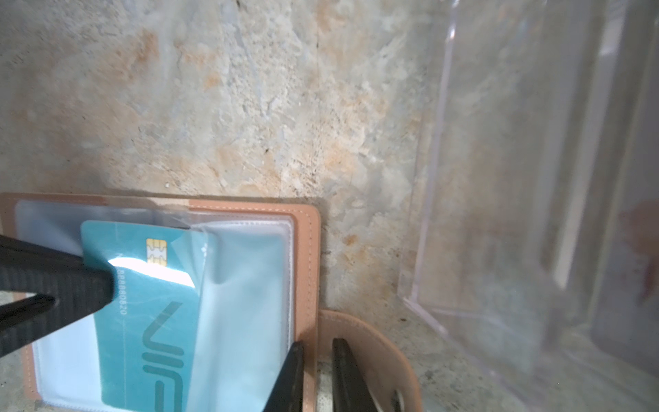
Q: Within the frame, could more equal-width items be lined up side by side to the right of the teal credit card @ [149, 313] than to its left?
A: Yes.
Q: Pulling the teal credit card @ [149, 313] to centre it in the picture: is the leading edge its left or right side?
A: Right.
